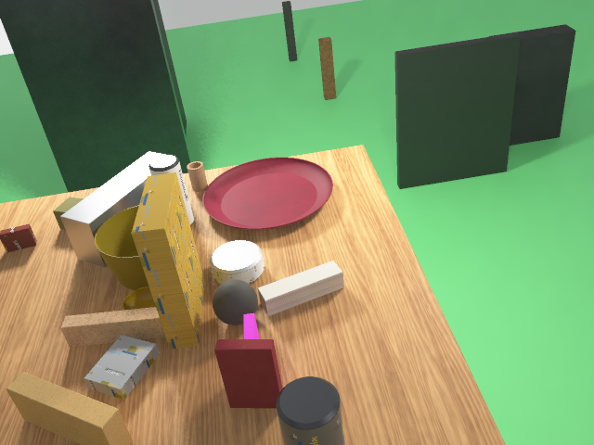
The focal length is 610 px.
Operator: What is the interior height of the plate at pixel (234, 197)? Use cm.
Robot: 1.9
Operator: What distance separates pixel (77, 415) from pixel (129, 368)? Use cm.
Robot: 11.7
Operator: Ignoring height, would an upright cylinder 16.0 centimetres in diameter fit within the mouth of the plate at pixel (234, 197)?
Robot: Yes
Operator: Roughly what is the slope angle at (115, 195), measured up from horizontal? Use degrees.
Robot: 1
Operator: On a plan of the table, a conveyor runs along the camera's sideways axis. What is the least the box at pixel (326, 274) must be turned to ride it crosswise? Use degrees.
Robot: 71
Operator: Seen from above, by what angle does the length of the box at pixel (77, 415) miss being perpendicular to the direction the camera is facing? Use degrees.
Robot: 26
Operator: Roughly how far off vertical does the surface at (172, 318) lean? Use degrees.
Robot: 0
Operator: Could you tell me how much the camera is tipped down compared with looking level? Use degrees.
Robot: 35
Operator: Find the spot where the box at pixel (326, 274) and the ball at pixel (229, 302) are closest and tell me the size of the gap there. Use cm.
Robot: 0.7
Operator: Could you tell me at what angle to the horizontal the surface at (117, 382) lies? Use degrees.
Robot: 1
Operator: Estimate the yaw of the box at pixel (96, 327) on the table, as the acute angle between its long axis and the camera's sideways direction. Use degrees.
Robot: 2
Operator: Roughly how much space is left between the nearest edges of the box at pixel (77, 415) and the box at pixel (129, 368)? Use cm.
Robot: 4.3
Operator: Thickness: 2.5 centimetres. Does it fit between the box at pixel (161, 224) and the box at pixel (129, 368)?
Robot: No
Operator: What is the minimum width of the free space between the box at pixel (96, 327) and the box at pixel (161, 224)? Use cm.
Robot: 0.6
